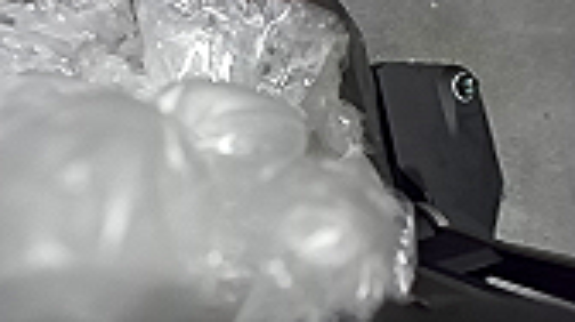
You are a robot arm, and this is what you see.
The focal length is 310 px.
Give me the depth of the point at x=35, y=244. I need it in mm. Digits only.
119

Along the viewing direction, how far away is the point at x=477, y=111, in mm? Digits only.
597

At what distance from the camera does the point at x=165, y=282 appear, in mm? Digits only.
117

